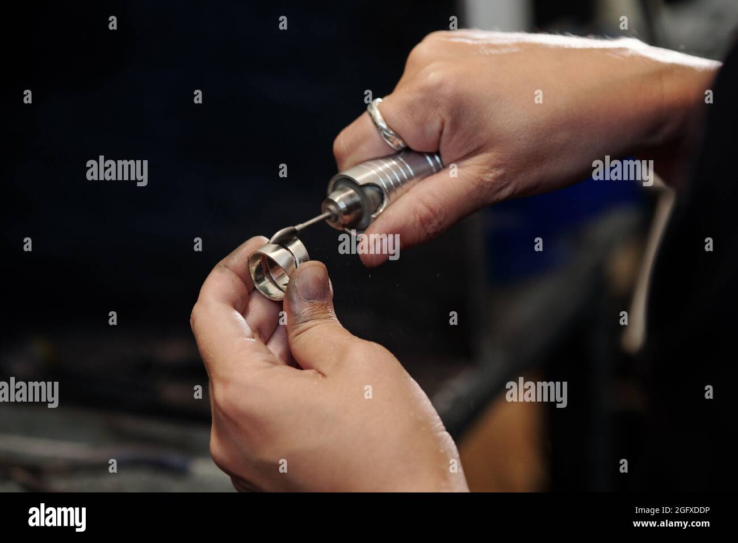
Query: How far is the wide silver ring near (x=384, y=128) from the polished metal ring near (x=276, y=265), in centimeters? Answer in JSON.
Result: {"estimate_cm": 6.8}
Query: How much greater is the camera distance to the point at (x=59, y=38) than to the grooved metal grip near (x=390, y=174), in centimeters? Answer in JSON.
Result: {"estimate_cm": 11.6}
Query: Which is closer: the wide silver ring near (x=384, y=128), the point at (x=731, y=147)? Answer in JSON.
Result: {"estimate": "point at (x=731, y=147)"}
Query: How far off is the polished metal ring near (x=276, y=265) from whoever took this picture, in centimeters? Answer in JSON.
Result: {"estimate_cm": 33.5}
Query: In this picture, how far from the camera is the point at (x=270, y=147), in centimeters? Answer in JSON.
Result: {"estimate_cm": 44.2}
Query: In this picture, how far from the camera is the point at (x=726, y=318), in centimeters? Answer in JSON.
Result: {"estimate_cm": 31.2}
